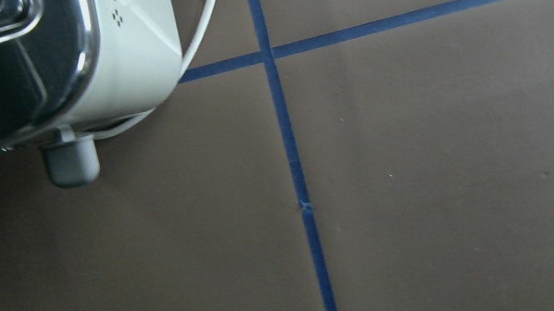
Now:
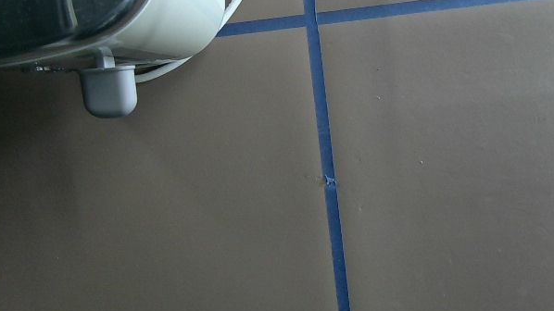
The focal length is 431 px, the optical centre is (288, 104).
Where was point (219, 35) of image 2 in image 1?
[181, 81]
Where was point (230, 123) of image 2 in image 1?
[203, 164]
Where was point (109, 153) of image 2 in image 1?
[90, 208]
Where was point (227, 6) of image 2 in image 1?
[184, 53]
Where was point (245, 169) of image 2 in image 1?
[223, 206]
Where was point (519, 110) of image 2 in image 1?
[476, 114]
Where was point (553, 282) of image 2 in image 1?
[533, 273]
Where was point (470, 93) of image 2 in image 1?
[427, 104]
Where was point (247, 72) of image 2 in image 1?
[213, 113]
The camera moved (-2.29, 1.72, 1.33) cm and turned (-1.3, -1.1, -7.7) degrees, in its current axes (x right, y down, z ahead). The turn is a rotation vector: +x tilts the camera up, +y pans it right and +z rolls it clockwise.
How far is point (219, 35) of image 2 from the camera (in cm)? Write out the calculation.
Same point in image 1: (181, 81)
Lens distortion: small
Without the rotation = (181, 81) rotated by (1.3, 1.1, 7.7) degrees = (194, 58)
Shift in x = 194 - 219 = -25 px
Pixels from centre = 194 - 288 = -94 px
Depth = (focal length * move right - pixels from centre * move ahead) / shift = (431 * (-2.29) - (-94) * 1.33) / (-25) = (-986.99 - (-125.02)) / (-25) = -861.97 / (-25) = 34.5 cm
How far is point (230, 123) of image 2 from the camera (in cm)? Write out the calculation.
Same point in image 1: (203, 164)
Lens distortion: small
Without the rotation = (203, 164) rotated by (1.3, 1.1, 7.7) degrees = (205, 143)
Shift in x = 205 - 230 = -25 px
Pixels from centre = 205 - 288 = -83 px
Depth = (focal length * move right - pixels from centre * move ahead) / shift = (431 * (-2.29) - (-83) * 1.33) / (-25) = (-986.99 - (-110.39)) / (-25) = -876.6 / (-25) = 35.1 cm
